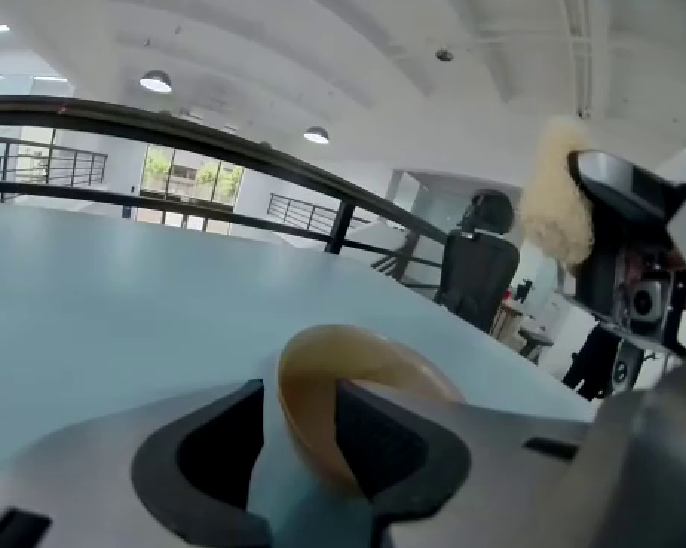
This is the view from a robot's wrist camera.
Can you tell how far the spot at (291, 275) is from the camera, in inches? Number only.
17.5
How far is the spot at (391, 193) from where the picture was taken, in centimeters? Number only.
490.7
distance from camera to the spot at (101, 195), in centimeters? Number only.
37.7
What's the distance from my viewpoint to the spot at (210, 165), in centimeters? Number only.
616.4
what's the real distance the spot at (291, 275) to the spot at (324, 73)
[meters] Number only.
5.183
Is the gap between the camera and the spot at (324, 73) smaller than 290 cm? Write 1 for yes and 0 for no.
0
